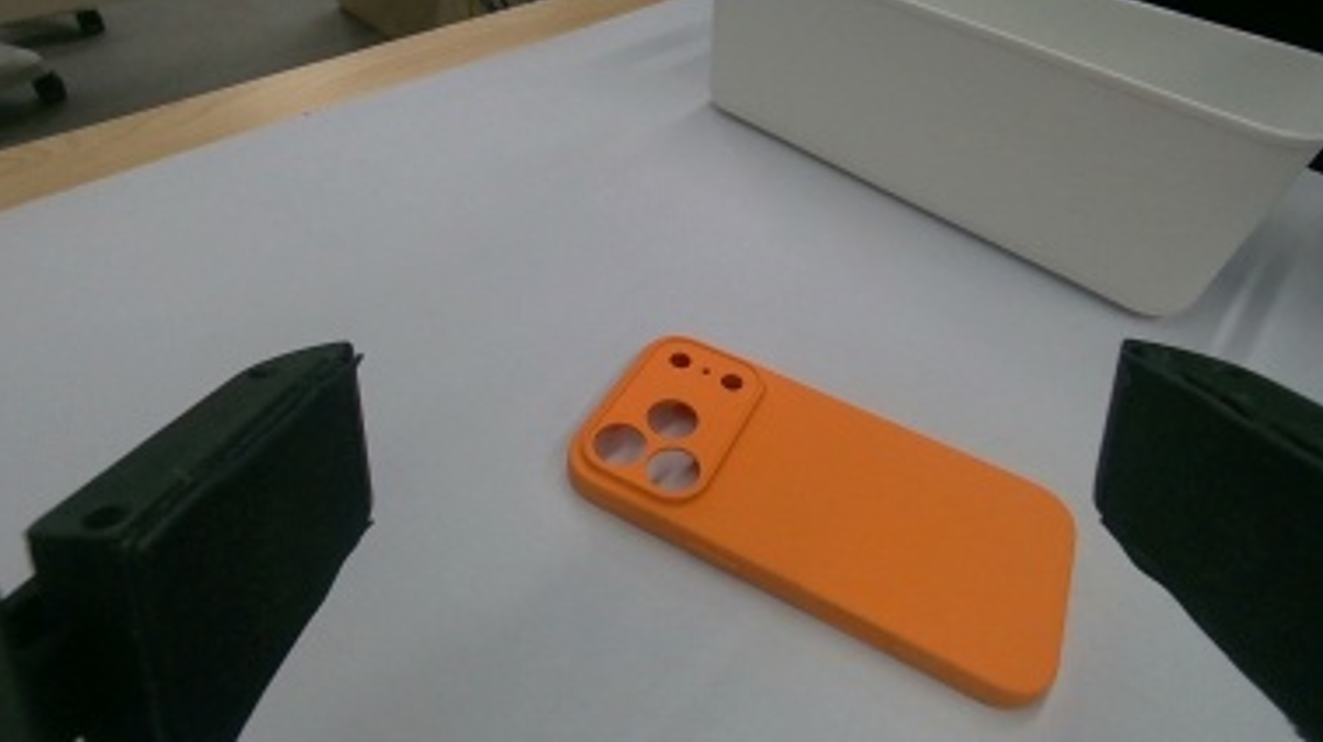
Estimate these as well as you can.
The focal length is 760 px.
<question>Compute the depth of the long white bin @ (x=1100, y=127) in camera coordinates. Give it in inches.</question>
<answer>12 inches.</answer>
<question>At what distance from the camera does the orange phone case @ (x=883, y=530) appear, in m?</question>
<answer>0.23 meters.</answer>
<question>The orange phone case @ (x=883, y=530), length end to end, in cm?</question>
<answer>15 centimeters.</answer>
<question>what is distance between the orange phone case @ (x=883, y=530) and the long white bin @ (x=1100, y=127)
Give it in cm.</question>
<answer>19 centimeters.</answer>
